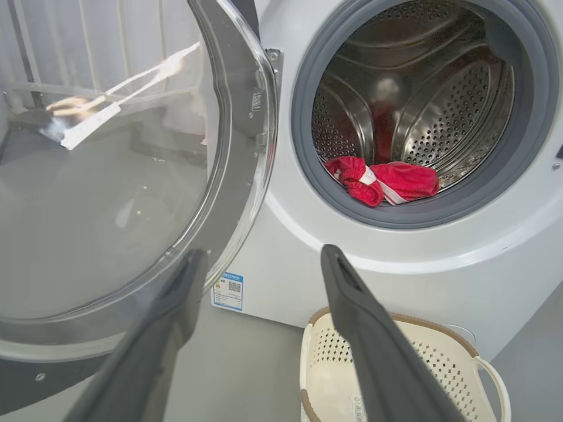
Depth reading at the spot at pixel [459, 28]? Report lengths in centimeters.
around 53.5 cm

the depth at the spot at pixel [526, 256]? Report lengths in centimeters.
around 42.0 cm

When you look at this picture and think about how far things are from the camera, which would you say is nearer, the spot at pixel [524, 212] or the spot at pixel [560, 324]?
the spot at pixel [524, 212]

